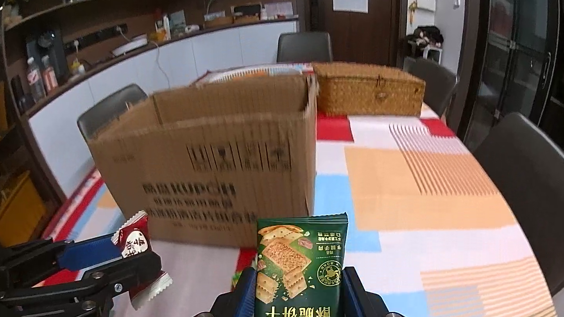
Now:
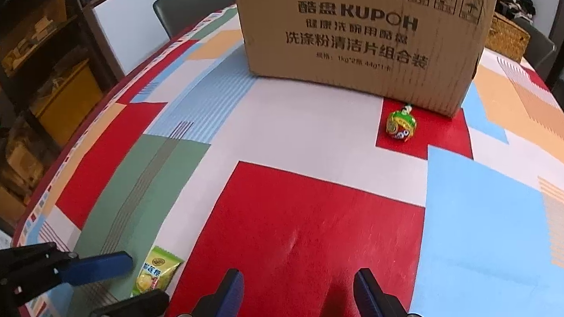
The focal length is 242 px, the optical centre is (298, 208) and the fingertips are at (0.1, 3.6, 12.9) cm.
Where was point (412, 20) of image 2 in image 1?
[228, 186]
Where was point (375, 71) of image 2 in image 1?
[221, 232]
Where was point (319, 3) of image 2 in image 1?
[155, 184]
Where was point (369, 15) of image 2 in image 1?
[194, 190]
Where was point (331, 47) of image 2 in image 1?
[179, 218]
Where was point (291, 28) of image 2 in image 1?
[147, 206]
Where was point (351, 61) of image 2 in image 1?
[199, 227]
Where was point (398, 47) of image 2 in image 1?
[228, 210]
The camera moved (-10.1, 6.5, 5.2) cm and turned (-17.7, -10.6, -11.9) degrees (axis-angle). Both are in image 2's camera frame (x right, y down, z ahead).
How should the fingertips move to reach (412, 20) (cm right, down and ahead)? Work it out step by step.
Same point in image 1: (228, 186)
Lens distortion: too large to triangulate
Estimated depth ≈ 13.1 cm
Right of the camera ≈ 9.0 cm
Down from the camera ≈ -14.8 cm
From the fingertips = (right, down, depth) − fingertips = (9.0, -14.8, 13.1) − (0.1, 3.6, 12.9) = (8.9, -18.4, 0.2) cm
Between the fingers? no
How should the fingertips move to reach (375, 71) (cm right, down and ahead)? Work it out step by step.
Same point in image 1: (221, 232)
Lens distortion: too large to triangulate
Estimated depth ≈ 18.9 cm
Right of the camera ≈ 7.1 cm
Down from the camera ≈ -12.7 cm
From the fingertips = (right, down, depth) − fingertips = (7.1, -12.7, 18.9) − (0.1, 3.6, 12.9) = (7.0, -16.3, 6.0) cm
Between the fingers? no
